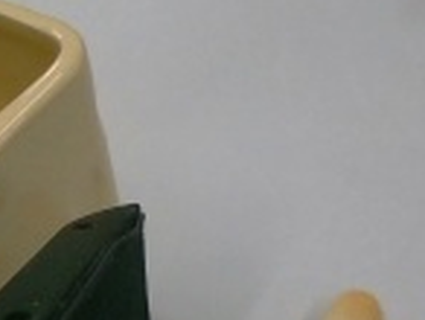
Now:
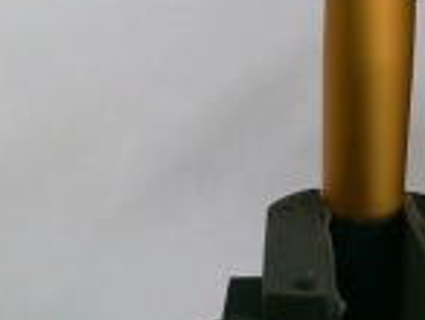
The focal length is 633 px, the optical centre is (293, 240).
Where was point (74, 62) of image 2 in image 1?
out of view
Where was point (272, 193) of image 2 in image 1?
[423, 68]
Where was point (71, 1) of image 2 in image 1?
out of view
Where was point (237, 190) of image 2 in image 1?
[390, 69]
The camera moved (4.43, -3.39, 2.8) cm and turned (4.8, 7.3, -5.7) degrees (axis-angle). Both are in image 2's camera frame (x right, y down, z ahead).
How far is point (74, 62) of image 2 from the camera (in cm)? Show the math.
Match in image 1: out of view, so can't triangulate
Depth by eye ≈ 36.6 cm
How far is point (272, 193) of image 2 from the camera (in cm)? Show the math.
Match in image 1: (423, 68)
Lens distortion: small
Without the rotation = (423, 68) rotated by (-4.8, -7.3, 5.7) degrees = (352, 136)
Shift in x = 352 - 272 = 80 px
Pixels from centre = 352 - 293 = 59 px
Depth = (focal length · move right - pixels from centre · move ahead) / shift = (633 · 4.43 - 59 · 2.8) / 80 = (2804.19 - 165.2) / 80 = 2638.99 / 80 = 33.0 cm
